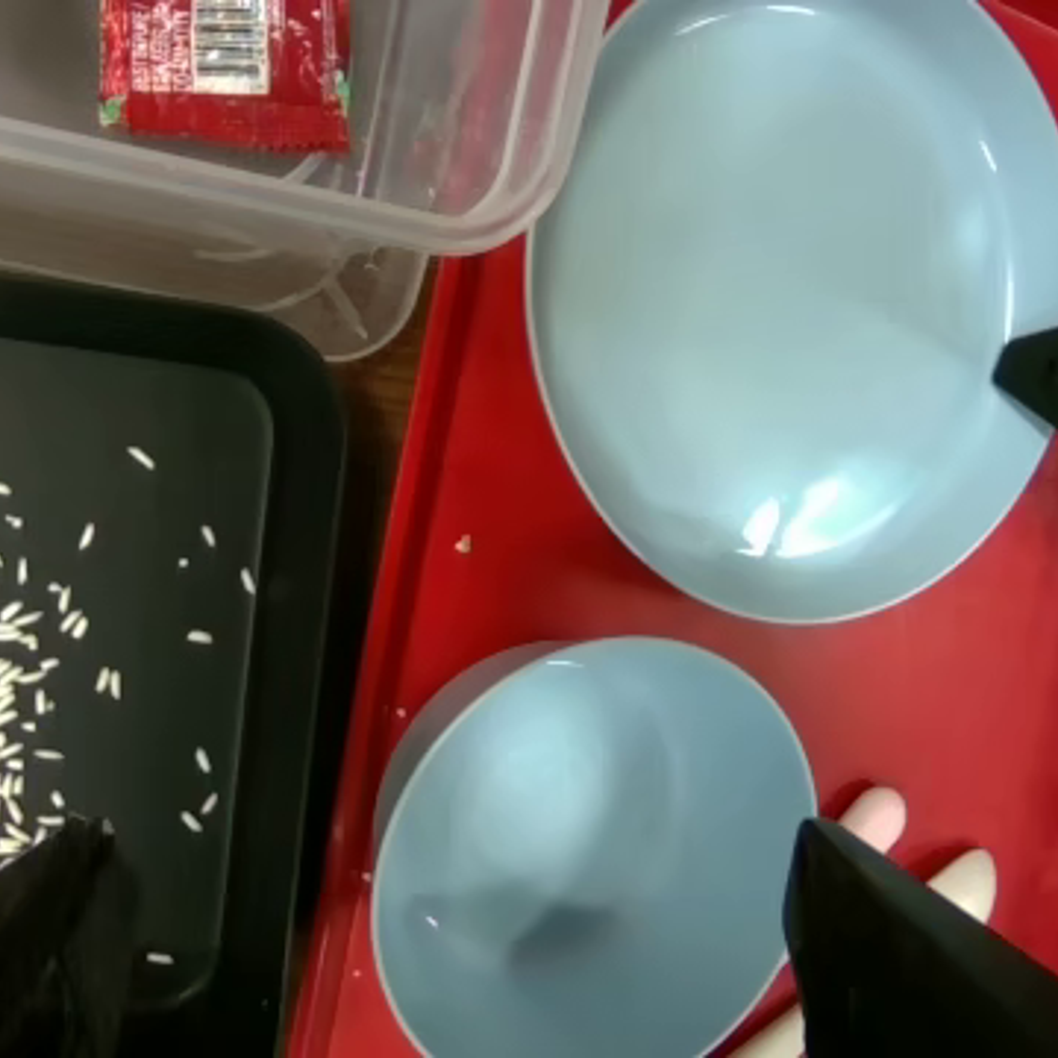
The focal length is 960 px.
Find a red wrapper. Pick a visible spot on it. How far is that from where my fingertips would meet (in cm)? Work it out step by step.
Where the fingertips would meet: at (453, 870), depth ≈ 9.5 cm
Red wrapper: at (221, 69), depth ≈ 21.3 cm
Forward = object depth − fingertip depth = 21.3 − 9.5 = 11.8 cm
Right of the fingertips ≈ -5.3 cm
Down from the fingertips ≈ -13.8 cm
Distance = √(forward² + right² + down²) = √(11.8² + (-5.3)² + (-13.8)²) = 18.9 cm
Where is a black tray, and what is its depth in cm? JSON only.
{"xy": [198, 383], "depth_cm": 23.0}
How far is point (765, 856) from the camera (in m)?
0.270
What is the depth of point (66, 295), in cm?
18.5
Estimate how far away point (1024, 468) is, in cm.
29.9
